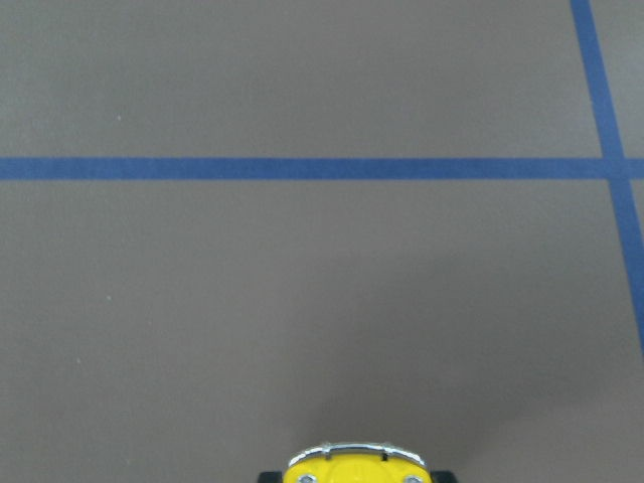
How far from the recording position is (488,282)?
0.19 metres

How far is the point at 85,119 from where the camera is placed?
0.650 feet

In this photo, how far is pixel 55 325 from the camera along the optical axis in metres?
0.18

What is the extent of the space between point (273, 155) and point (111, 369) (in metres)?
0.11

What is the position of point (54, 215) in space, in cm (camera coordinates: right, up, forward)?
(-10.7, 1.1, 18.7)

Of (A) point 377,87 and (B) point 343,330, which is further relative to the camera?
(A) point 377,87

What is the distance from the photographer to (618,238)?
0.20 m

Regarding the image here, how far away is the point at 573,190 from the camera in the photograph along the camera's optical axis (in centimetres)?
20.7

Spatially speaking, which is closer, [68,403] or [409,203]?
[68,403]

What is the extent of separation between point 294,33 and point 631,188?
16.9 cm

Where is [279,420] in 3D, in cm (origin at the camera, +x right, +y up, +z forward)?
(-1.6, -6.6, 17.5)

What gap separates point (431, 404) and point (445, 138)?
0.11 meters

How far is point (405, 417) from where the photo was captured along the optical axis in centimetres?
17.8

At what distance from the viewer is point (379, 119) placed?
8.21 inches

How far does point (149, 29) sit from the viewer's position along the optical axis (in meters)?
0.21

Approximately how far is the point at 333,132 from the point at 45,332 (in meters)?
0.14

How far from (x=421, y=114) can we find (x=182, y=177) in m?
0.11

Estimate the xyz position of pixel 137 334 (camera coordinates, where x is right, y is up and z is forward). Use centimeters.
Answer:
(-7.0, -3.5, 17.8)

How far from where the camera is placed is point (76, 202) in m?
0.19

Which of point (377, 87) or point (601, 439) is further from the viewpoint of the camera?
point (377, 87)
